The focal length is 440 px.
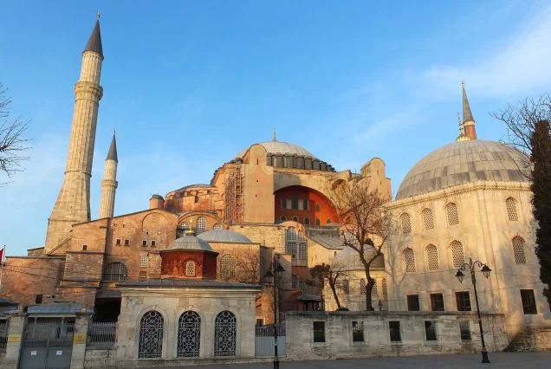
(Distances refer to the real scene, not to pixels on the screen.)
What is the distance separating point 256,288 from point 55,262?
2290 cm

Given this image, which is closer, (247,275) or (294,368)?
(294,368)

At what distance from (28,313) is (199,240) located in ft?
29.3

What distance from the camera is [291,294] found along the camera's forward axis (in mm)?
35406

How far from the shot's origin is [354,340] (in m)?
18.8

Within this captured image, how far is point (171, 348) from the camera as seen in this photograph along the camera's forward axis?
16.4 m

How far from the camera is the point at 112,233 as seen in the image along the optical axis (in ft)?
117

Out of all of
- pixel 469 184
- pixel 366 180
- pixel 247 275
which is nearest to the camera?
pixel 469 184

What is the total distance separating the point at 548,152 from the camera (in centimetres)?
1639

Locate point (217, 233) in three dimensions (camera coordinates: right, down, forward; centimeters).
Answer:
(-465, 389, 3500)

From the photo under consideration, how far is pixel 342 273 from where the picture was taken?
93.2ft

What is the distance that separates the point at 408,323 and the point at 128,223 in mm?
24819

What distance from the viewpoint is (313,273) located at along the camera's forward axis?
34.6 meters

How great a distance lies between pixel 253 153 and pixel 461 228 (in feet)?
77.8

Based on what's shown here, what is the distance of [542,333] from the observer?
20.4 meters

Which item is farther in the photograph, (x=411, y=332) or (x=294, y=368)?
(x=411, y=332)

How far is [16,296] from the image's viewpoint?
104ft

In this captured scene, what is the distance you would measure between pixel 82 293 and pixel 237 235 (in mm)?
12077

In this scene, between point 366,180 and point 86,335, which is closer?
point 86,335

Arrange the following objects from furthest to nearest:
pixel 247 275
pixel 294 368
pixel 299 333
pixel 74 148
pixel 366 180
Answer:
1. pixel 366 180
2. pixel 74 148
3. pixel 247 275
4. pixel 299 333
5. pixel 294 368

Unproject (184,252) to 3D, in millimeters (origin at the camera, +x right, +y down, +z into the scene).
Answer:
(-4413, 3315, 21453)

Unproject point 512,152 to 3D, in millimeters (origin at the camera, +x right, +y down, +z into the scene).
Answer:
(14124, -1937, 26234)

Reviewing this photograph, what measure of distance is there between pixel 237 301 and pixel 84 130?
1159 inches
